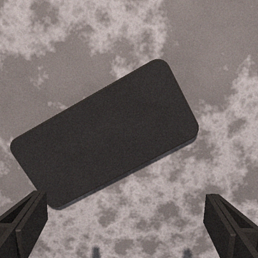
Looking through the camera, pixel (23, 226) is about 10 centimeters away.
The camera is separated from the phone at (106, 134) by 23 centimeters.
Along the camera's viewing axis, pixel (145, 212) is 26 centimeters out.
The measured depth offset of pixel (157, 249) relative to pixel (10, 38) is 5 centimeters.
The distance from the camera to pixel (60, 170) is 24 centimeters.
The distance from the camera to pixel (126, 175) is 25 centimeters.
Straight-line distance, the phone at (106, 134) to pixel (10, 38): 11 centimeters.
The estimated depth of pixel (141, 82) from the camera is 22 centimeters.
